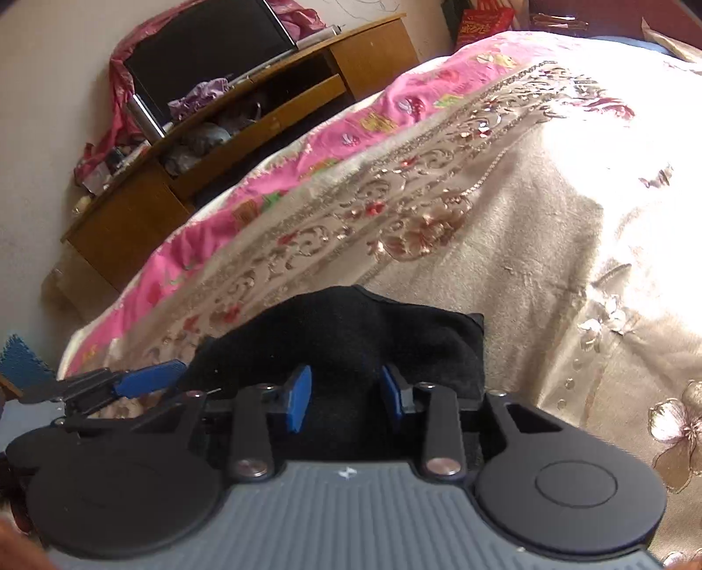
From the viewpoint of this photo, pixel (x=449, y=283) is 22.3 centimetres away.
Comparing the wooden cabinet seen at (x=272, y=109) and pixel (x=534, y=124), the more distant object is the wooden cabinet seen at (x=272, y=109).
Out of pixel (x=425, y=23) and pixel (x=77, y=325), closest to the camera is pixel (x=77, y=325).
From the viewpoint of this photo, pixel (x=488, y=187) is 26.5 centimetres away.
Pixel (x=572, y=335) is at a depth of 15.2 centimetres.
Pixel (x=449, y=283) and pixel (x=77, y=325) are 162.1 centimetres apart.
The range from the camera to pixel (x=271, y=57) is 104.0 centimetres.
A string stretched from pixel (x=488, y=187) to the wooden cabinet seen at (x=272, y=109) would measure 91.7 centimetres.
